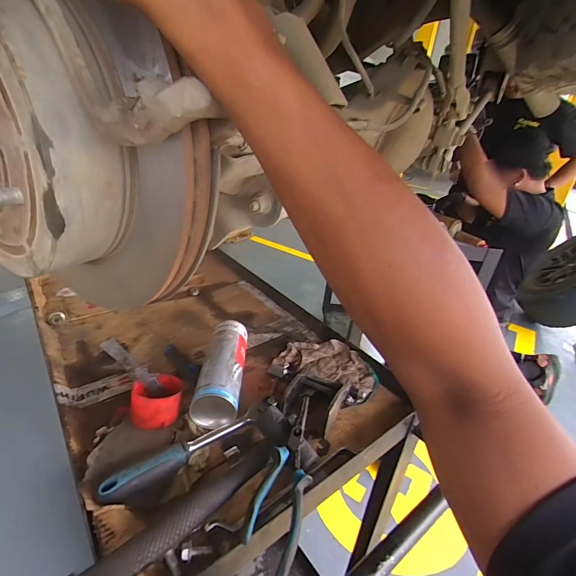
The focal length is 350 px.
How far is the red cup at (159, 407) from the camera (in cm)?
48.7
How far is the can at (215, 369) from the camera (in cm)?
55.6
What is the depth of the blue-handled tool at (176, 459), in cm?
42.7
